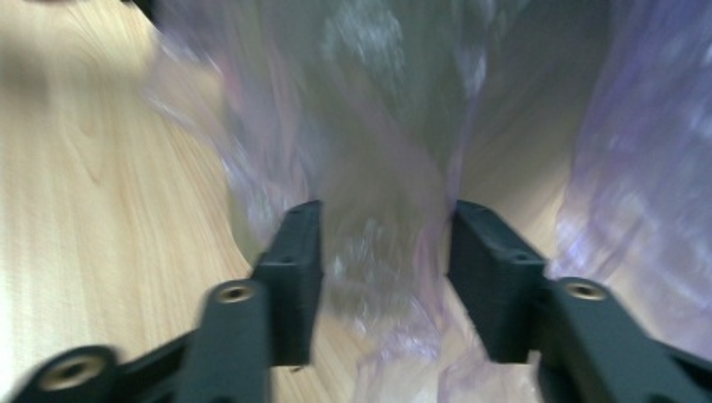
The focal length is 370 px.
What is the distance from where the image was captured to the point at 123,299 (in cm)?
17.7

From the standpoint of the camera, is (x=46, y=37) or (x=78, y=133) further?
(x=46, y=37)

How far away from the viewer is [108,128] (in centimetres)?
25.5

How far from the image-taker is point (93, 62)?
0.30 metres

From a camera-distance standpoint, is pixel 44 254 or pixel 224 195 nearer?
pixel 44 254

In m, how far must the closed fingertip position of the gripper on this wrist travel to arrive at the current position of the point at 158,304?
0.13

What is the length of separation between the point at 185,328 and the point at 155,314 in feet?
0.05

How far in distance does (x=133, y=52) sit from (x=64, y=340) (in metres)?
0.27

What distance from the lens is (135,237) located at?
20.2 cm

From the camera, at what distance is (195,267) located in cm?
20.0

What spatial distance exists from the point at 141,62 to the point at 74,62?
4.8cm

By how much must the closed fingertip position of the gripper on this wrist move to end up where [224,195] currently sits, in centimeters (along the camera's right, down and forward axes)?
(-9.6, -1.0, 13.0)

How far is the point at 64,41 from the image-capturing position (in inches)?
12.32

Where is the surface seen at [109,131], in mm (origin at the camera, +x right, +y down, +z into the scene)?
(-171, -49, 253)

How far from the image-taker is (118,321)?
0.558 feet

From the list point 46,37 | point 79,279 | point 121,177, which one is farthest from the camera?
point 46,37

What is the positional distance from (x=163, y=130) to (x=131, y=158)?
0.123ft

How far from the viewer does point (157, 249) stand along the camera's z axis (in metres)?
0.20

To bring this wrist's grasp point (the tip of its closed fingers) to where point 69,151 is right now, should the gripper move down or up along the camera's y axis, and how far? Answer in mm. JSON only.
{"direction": "up", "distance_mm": 38}

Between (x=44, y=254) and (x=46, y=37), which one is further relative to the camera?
(x=46, y=37)

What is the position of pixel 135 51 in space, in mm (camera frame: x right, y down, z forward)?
(-201, -137, 331)

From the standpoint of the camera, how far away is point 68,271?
0.18 metres

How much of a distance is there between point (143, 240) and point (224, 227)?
0.144 feet

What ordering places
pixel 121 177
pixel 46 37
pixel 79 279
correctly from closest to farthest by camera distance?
pixel 79 279
pixel 121 177
pixel 46 37

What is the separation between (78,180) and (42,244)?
0.05m

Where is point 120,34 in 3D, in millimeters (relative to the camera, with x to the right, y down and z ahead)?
(-222, -158, 342)
